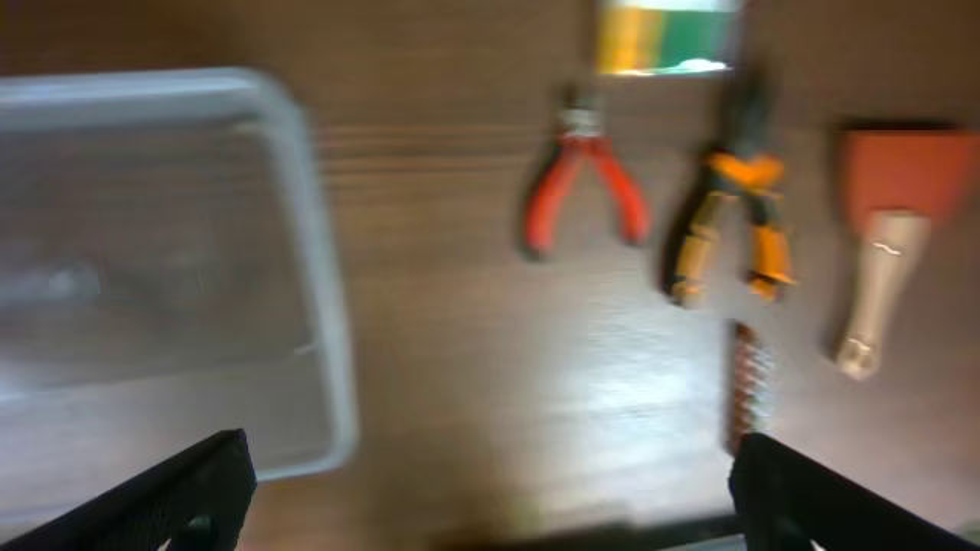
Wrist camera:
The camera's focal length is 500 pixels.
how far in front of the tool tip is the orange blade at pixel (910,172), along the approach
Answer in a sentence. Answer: In the gripper's forward direction, the gap from the tips to the orange blade at pixel (910,172) measures 0.266 m.
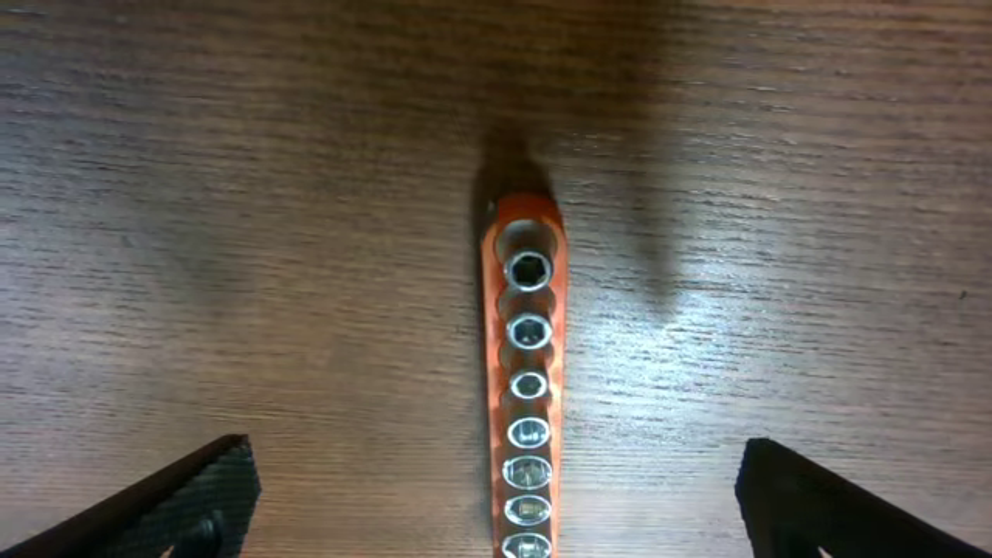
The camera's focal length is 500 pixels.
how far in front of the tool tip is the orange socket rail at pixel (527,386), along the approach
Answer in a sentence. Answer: In the gripper's forward direction, the gap from the tips to the orange socket rail at pixel (527,386) measures 0.011 m.
